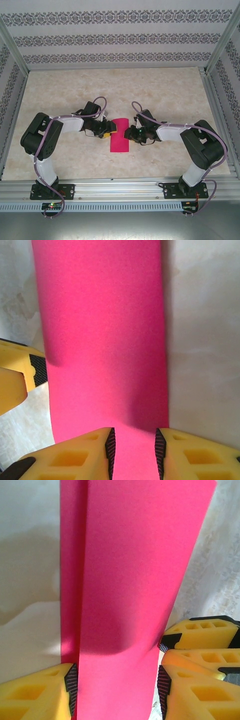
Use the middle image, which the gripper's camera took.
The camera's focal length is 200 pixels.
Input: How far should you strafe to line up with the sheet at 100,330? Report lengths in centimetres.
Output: Left by 1.8 centimetres
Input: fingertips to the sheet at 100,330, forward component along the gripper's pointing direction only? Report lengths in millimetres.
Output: 26 millimetres
